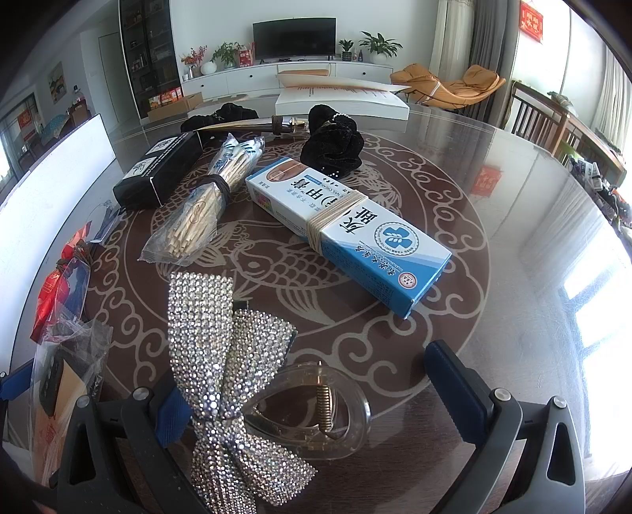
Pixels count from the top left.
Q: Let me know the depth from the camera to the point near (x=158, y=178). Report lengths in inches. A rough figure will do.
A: around 7 inches
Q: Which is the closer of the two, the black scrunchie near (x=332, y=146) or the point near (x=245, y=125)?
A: the black scrunchie
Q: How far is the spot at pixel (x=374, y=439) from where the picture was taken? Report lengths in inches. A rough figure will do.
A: around 4 inches
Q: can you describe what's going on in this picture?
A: a gripper is reaching over a shiny round table scattered with small items like hair accessories, a blue and white box and a bag of cotton swabs. behind it is a bright living room with a tv on a white cabinet, some potted plants and a tan lounge chair. daylight is reflecting off the right side of the table.
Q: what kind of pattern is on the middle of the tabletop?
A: light swirls and fish on brown
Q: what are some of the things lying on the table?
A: a sparkly bow, a clear hair clip, a blue and white box, bagged cotton swabs, black scrunchies
